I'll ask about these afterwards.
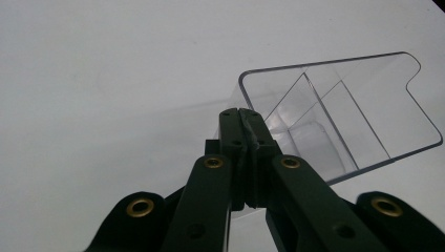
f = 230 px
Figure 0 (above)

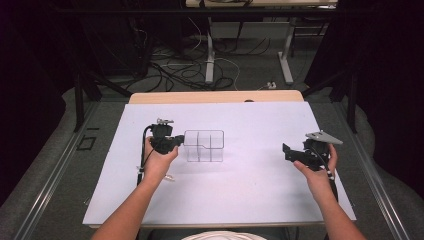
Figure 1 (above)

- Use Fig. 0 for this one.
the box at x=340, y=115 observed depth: 25cm
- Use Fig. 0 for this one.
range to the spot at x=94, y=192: 17cm
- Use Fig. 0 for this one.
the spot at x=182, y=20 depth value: 26cm
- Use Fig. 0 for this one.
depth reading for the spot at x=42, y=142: 17cm
